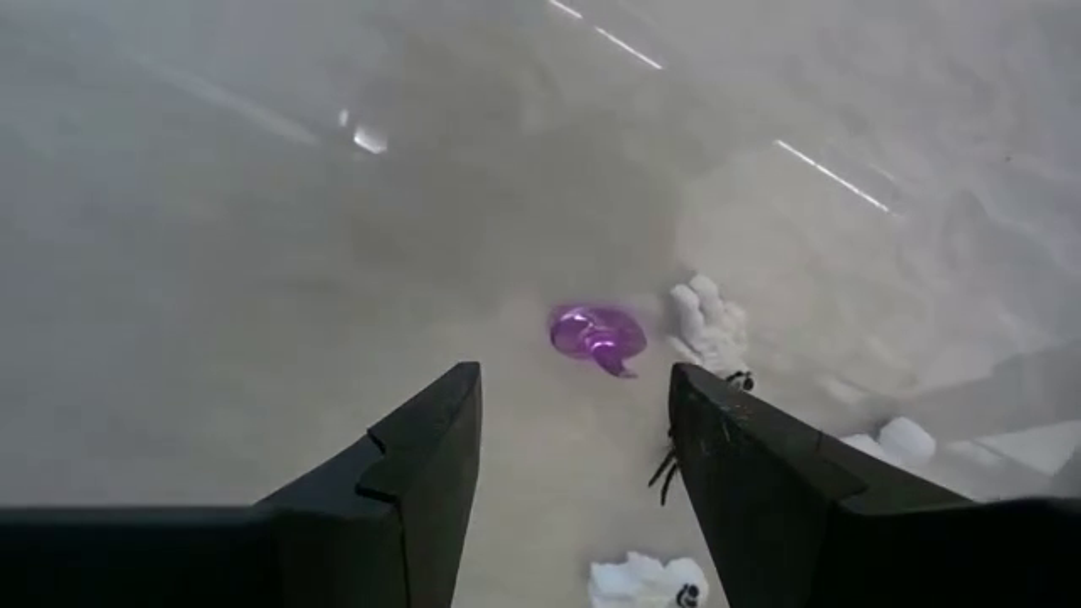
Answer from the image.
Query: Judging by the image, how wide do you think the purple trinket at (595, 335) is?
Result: The breadth of the purple trinket at (595, 335) is about 0.6 in.
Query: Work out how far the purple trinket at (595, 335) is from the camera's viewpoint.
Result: The estimated depth of the purple trinket at (595, 335) from the camera is 5.4 in.
